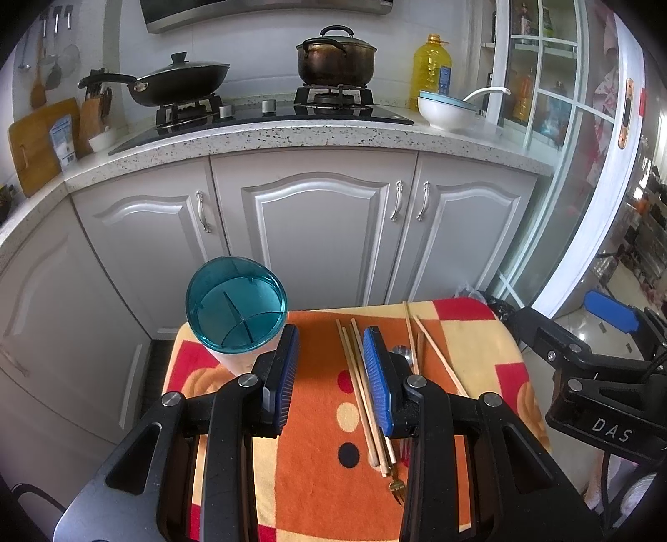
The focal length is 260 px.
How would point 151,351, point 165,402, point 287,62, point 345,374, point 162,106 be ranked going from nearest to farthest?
point 165,402, point 345,374, point 162,106, point 287,62, point 151,351

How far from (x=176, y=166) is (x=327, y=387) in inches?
19.79

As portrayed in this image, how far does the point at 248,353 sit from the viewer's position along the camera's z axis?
0.25m

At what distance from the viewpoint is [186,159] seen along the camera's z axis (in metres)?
0.43

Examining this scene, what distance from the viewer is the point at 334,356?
369mm

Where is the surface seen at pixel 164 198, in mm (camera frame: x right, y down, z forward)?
(-373, -169, 478)

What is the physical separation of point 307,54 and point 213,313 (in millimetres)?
658

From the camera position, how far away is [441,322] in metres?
0.42

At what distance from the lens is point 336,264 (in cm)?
68.9

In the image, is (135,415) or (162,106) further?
(135,415)

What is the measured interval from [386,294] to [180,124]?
31.80 inches

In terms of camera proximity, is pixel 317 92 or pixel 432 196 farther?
pixel 317 92

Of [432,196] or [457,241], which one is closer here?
[432,196]

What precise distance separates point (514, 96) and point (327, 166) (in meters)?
0.85

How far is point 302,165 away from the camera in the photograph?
1.608 ft

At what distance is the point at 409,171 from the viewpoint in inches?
20.79

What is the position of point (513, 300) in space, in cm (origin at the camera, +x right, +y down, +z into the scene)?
(68.8, 10.4, 78.3)

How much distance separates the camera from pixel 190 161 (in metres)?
0.43

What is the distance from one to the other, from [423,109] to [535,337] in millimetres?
587

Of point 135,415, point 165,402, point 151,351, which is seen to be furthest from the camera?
point 151,351

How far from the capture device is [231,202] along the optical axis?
1.709ft

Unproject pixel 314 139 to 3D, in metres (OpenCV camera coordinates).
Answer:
(-0.028, -0.249, 0.433)

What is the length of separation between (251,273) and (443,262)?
0.62 m
